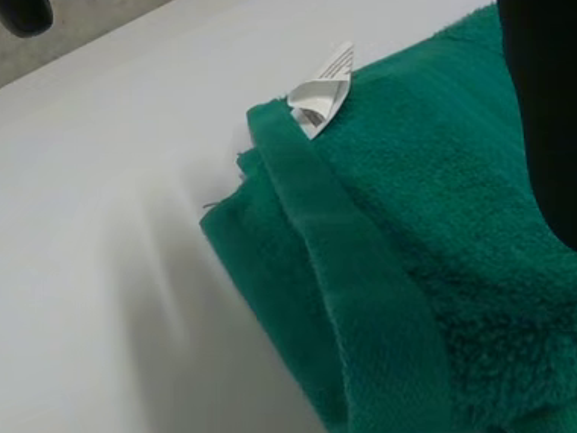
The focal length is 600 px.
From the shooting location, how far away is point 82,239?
1.084 ft

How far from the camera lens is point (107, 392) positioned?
251 mm

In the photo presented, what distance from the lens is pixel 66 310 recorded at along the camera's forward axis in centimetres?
28.9

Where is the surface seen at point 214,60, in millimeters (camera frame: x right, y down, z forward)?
(-59, -126, 469)

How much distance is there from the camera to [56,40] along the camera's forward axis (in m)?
0.640

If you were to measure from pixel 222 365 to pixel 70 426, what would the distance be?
0.217 ft

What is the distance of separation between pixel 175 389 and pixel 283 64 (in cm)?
25.1

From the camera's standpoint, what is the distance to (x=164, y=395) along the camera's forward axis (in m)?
0.243

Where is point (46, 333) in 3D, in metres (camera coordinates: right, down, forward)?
(-0.115, 0.055, 0.281)

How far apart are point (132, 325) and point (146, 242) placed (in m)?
0.054

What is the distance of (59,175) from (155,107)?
0.284 ft

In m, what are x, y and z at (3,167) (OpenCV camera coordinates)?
(-0.219, -0.037, 0.445)

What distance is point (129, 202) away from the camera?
343mm

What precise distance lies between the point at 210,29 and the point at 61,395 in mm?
372

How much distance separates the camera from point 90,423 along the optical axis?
243 millimetres

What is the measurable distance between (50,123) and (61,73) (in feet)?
0.415

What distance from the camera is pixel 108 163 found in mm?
392

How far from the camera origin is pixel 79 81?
0.549 m
